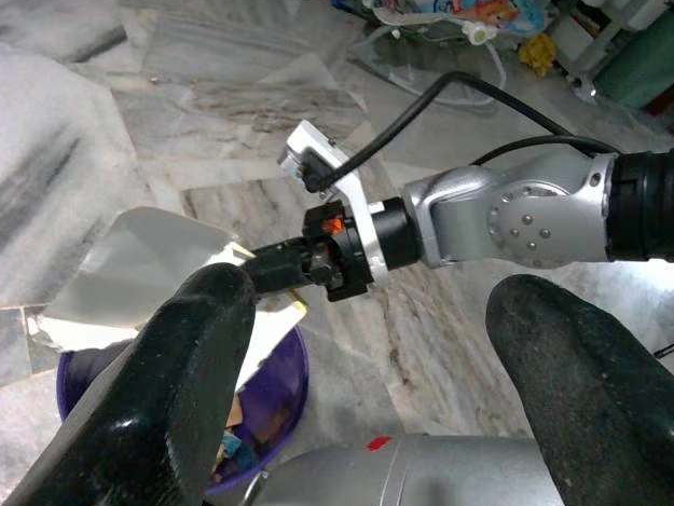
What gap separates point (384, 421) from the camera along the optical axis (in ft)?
2.870

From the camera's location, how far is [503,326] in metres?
0.097

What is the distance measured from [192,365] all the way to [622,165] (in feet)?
0.757

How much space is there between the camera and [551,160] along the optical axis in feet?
0.768

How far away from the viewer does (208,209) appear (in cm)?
97.8

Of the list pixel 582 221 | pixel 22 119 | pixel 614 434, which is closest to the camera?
pixel 614 434

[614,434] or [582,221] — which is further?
[582,221]

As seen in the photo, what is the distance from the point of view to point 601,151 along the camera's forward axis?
23.6 centimetres

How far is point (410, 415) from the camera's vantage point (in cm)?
89.8

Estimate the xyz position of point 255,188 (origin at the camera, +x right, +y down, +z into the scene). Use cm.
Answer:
(-20.1, -15.7, 106.1)

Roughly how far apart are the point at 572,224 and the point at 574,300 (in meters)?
0.163

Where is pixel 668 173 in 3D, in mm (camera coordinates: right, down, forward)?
(153, -37, 201)

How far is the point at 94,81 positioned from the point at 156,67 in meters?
0.169

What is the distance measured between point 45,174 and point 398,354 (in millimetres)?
821

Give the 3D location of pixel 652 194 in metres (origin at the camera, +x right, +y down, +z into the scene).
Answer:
(0.148, -0.027, 0.204)

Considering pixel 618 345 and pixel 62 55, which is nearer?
pixel 618 345

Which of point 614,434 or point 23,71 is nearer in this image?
point 614,434

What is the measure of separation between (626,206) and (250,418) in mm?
601

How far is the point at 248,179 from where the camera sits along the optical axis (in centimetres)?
106.6

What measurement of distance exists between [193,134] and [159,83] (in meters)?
0.183

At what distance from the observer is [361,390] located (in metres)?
0.889

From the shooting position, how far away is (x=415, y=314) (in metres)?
1.026

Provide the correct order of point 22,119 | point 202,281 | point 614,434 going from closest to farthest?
point 614,434 → point 202,281 → point 22,119
